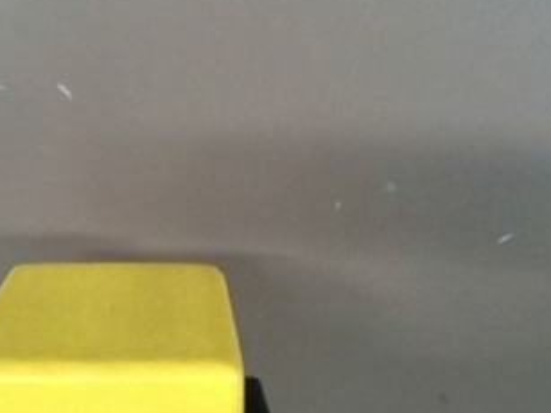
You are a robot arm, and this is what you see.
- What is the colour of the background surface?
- Brownish grey
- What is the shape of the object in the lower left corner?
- Block-like, with rounded edges
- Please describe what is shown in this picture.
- A bright yellow block with rounded edges is partly visible at the lower left, against a plain grey surface with a few small pale marks.
- Range to the spot at pixel (370, 176) in inches? No need to be exact.
- 8 inches
- So how far away from us is the block near (96, 395) in this picture in inches? No need to be exact.
- 5 inches
